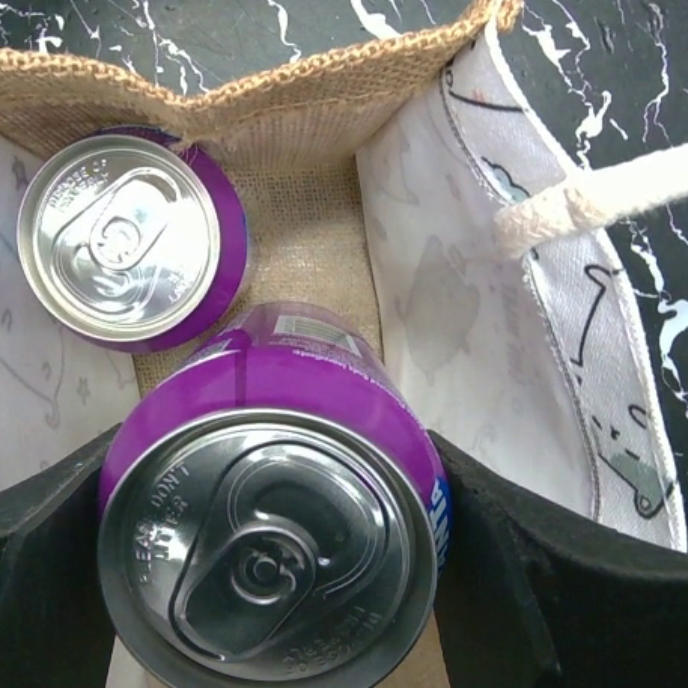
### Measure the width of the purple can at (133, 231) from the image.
About 2.4 inches, judging by the image.

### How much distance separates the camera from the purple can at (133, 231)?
About 6.1 inches from the camera.

